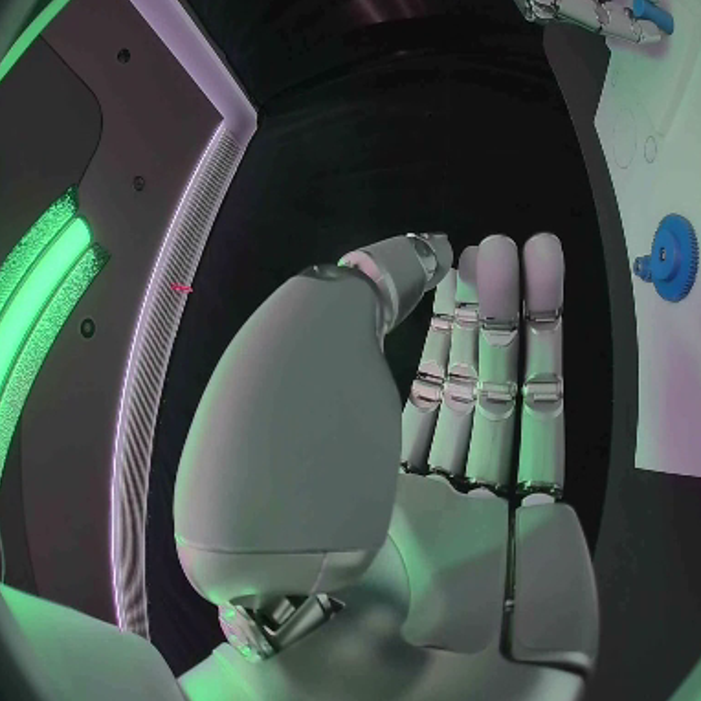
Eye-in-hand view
Operator: In this image, which is closer: the surface at (498, 186) or the surface at (237, 246)?
Robot: The surface at (498, 186)
Operator: What's the z-distance of the surface at (529, 123) from the camera?
Robot: 65.0 cm
Operator: Kindly provide the distance between the surface at (518, 189) and the surface at (468, 182).
Robot: 18.0 cm
Operator: Please report the distance between the lens and the surface at (265, 169).
Robot: 137.8 cm
Operator: Say the depth of the surface at (435, 105).
Robot: 86.8 cm
Operator: Depth to the surface at (468, 182), please.
Robot: 74.0 cm
Operator: does the surface at (518, 189) exceed 100 cm in distance from the camera
Robot: Nope
